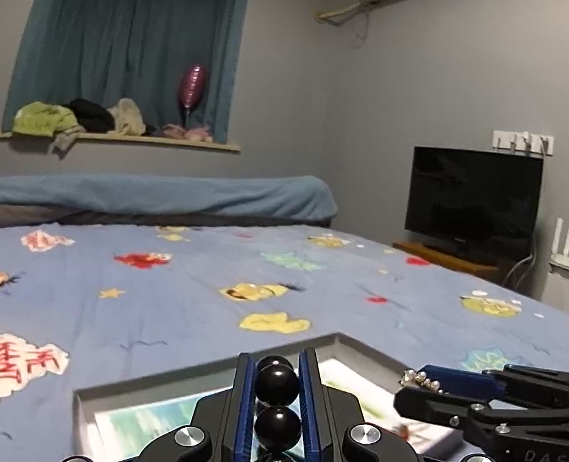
In this image, the depth of the TV seen at x=474, y=202 is roughly 5.0 feet.
Relative to the camera, the surface at x=124, y=102 sits at a depth of 7.9 feet.
The surface at x=434, y=380 sits 0.7 feet from the camera.
Between the surface at x=444, y=407 and the surface at x=191, y=220, the one more in the foreground is the surface at x=444, y=407.
The 3D distance between the surface at x=191, y=220 and the folded blue blanket seen at x=108, y=192 comes to 0.9 feet.
The folded blue blanket seen at x=108, y=192 sits 3.6 feet from the camera.
